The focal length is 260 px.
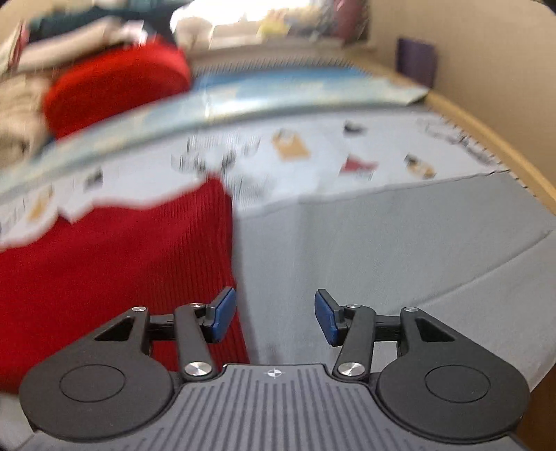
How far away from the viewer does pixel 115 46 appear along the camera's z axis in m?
0.605

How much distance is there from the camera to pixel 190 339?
71 mm

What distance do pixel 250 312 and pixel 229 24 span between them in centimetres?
152.0

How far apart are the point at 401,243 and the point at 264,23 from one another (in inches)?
50.79

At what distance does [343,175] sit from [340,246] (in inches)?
6.27

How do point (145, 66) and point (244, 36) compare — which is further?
point (244, 36)

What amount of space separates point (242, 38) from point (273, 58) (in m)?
0.254

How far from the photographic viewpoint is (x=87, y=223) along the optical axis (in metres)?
0.325

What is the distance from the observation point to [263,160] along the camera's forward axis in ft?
1.507

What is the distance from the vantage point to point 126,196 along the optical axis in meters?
0.418

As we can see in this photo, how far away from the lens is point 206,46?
100.2cm

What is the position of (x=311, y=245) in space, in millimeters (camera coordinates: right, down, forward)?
(43, 14, 319)

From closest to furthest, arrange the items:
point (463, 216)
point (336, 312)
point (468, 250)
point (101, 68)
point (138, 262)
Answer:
point (336, 312), point (138, 262), point (468, 250), point (463, 216), point (101, 68)

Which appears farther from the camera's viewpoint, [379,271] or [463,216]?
[463,216]

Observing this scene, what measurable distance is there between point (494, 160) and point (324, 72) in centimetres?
77.5

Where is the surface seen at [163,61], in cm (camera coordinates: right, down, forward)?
(-36.2, -55.2, 64.0)

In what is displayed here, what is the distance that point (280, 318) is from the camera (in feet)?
0.832

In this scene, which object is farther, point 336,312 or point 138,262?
point 138,262

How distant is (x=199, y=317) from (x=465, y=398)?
93 millimetres

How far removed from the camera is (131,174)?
0.469m

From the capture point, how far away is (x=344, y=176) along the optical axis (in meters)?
0.417

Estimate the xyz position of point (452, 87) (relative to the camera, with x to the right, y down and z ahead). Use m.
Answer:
(0.822, -0.678, 0.856)

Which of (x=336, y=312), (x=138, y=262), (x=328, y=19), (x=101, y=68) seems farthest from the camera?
(x=328, y=19)
